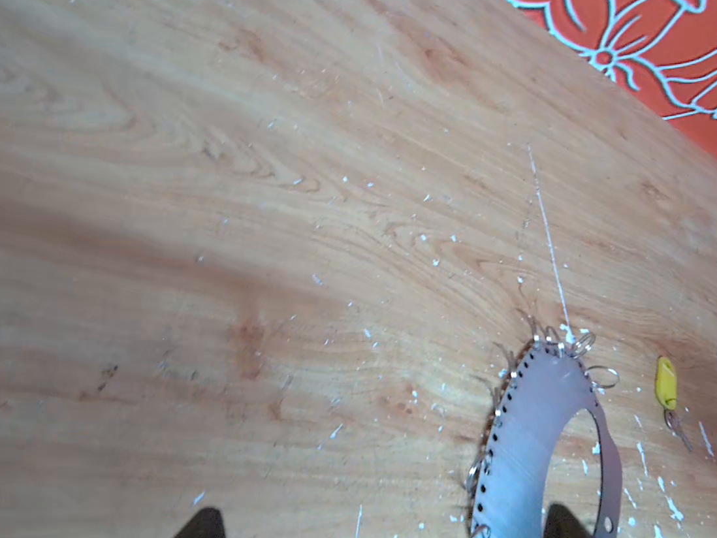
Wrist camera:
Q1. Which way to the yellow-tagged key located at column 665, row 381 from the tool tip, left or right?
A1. right

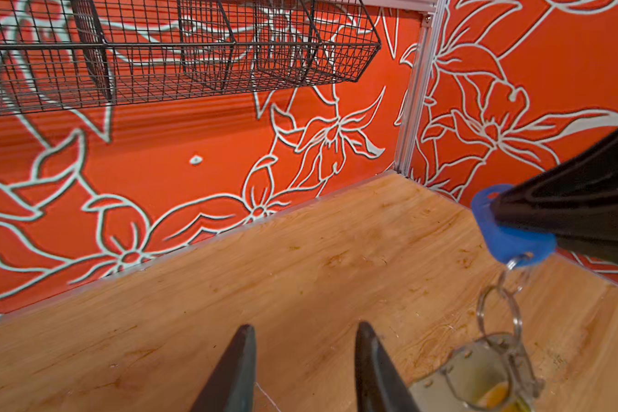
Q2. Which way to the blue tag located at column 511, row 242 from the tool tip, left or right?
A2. right

